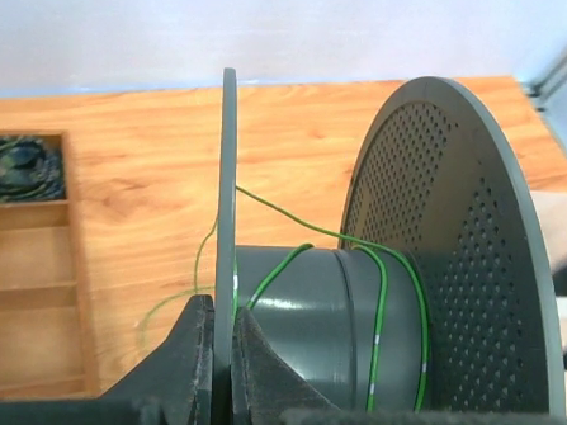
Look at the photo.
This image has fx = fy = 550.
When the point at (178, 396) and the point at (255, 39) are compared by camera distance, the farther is the point at (255, 39).
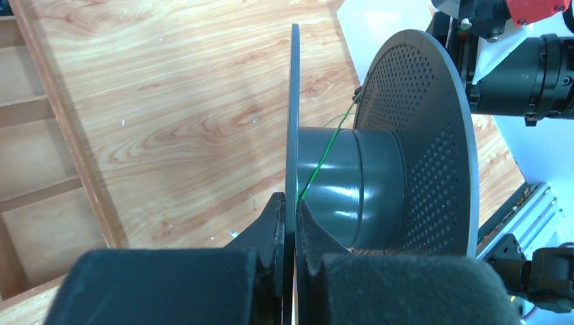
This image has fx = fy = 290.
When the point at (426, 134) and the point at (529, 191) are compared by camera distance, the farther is the point at (529, 191).
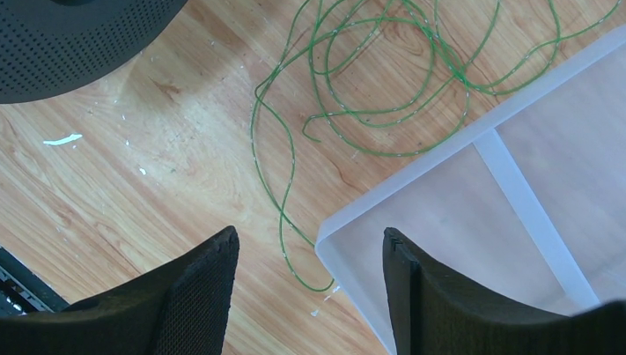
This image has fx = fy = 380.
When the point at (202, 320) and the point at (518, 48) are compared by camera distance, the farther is the point at (518, 48).
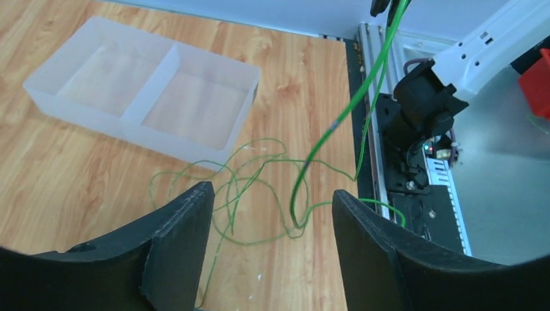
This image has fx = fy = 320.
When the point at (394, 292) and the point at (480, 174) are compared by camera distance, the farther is the point at (480, 174).
